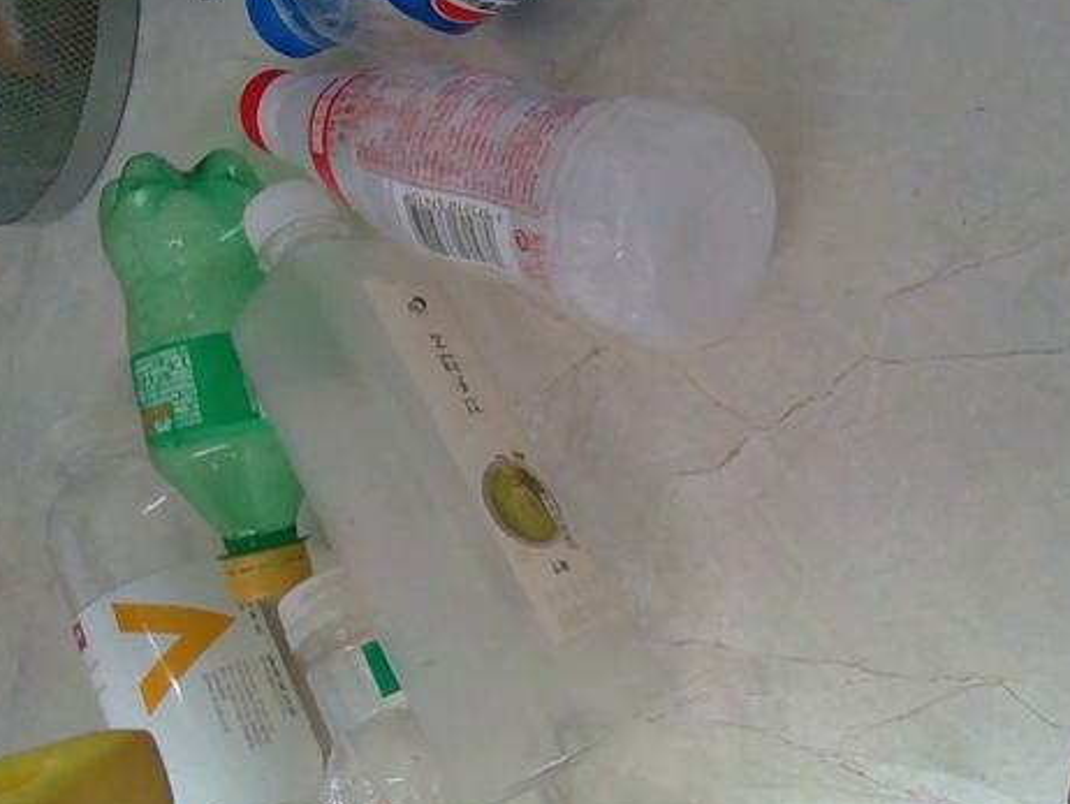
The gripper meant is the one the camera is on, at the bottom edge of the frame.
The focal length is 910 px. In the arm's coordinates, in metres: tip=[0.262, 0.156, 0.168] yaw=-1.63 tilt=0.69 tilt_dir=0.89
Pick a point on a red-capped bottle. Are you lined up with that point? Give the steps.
Red-capped bottle: pixel (522, 186)
Going straight down, the gripper lands at: (971, 528)
Offset right in the image ~ -0.087 m
Offset up in the image ~ 0.082 m
Image right, in the arm's axes = (cos(yaw), sin(yaw)) = (cos(-1.63), sin(-1.63)) = (-0.059, -0.998)
Image up, in the arm's axes = (-sin(yaw), cos(yaw)) = (0.998, -0.059)
Move = offset right * image right + offset up * image up = -0.087 * (-0.059, -0.998) + 0.082 * (0.998, -0.059) = (0.087, 0.082) m
New position = tip + move = (0.262, 0.156) + (0.087, 0.082) = (0.349, 0.238) m
Distance to move = sqrt(0.087**2 + 0.082**2) = 0.120 m
Lined up (within 0.02 m)? 0.120 >= 0.02, so no
